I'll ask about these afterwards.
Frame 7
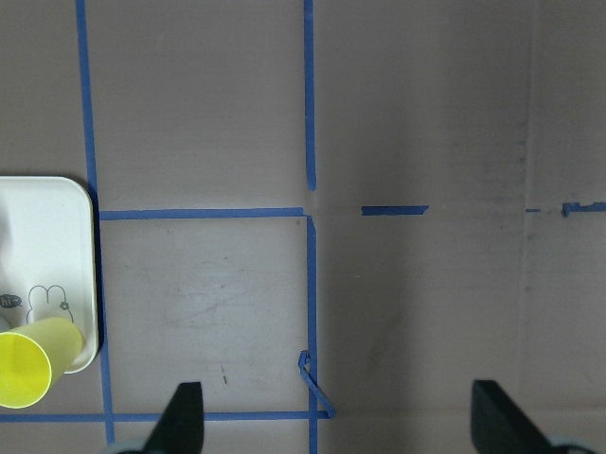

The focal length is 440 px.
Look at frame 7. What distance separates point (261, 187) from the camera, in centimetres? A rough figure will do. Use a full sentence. In camera coordinates, point (261, 187) has a depth of 48cm.
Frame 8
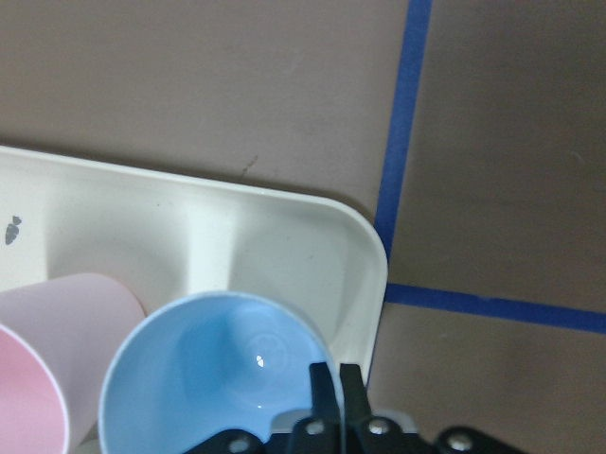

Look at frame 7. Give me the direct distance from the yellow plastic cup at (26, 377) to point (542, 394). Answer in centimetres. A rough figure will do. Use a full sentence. In the real scene, the yellow plastic cup at (26, 377) and point (542, 394) are separated by 57cm, point to point.
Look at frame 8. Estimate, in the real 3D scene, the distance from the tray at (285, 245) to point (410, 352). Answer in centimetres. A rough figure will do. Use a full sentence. The direct distance between the tray at (285, 245) and point (410, 352) works out to 8cm.
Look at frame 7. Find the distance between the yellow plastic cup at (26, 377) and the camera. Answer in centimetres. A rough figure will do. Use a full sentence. The yellow plastic cup at (26, 377) lies at roughly 46cm from the camera.
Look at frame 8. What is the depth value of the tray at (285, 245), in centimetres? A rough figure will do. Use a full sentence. In camera coordinates, the tray at (285, 245) has a depth of 21cm.
